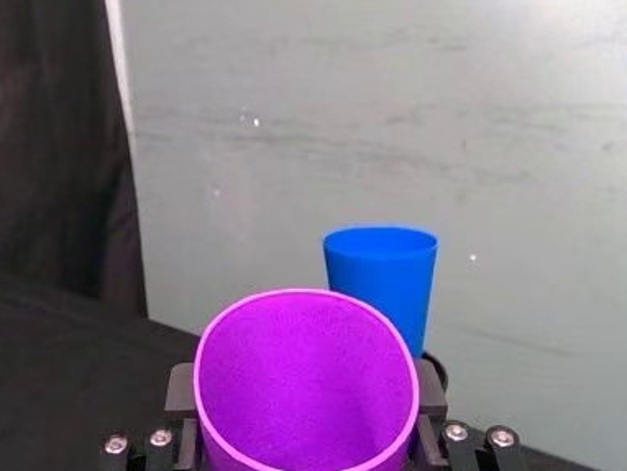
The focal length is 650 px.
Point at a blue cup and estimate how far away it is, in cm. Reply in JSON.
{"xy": [383, 283], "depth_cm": 33.1}
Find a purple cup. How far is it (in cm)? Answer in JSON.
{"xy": [306, 401], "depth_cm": 17.4}
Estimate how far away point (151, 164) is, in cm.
109.9
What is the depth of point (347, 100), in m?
0.819
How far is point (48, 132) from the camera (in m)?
1.003
